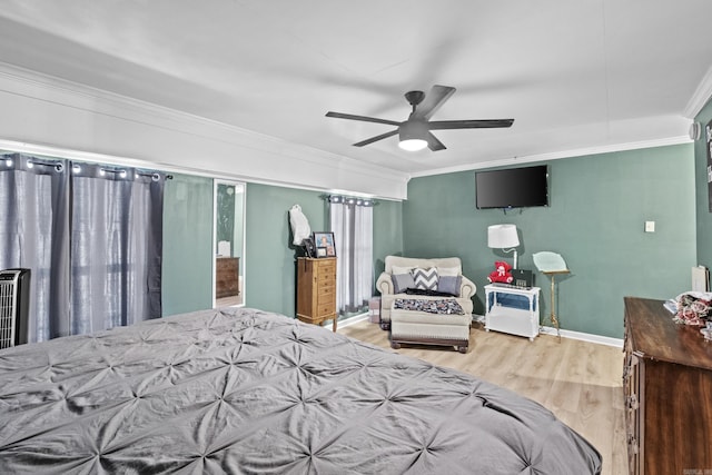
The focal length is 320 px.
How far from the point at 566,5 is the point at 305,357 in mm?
2170

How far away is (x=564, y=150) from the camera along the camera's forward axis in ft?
13.9

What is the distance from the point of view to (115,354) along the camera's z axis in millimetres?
1651

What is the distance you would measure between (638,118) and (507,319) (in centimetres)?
263

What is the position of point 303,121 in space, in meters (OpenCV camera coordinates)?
(-0.52, -1.13, 3.18)

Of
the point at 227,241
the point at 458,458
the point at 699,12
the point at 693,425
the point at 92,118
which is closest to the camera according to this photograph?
the point at 458,458

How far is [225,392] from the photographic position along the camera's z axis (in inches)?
51.4

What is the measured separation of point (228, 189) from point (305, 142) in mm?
1057

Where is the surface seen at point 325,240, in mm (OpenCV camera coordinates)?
(-402, 44, 4273)

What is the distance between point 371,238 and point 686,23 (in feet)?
13.5

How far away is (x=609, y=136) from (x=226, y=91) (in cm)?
398

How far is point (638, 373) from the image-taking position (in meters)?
1.50

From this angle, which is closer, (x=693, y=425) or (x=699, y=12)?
(x=693, y=425)

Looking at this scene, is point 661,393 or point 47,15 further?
point 47,15

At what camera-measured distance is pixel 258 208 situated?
3844 millimetres

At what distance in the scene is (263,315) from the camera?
244 cm

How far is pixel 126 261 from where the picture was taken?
282 centimetres

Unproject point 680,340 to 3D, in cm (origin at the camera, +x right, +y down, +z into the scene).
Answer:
(149, 47, 149)

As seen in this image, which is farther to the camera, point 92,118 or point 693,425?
point 92,118

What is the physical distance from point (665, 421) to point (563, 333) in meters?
3.36

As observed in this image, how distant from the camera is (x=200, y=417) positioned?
1126 mm

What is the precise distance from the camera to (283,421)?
3.66 ft

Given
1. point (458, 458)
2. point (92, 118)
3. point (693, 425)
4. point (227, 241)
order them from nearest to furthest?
point (458, 458) < point (693, 425) < point (92, 118) < point (227, 241)
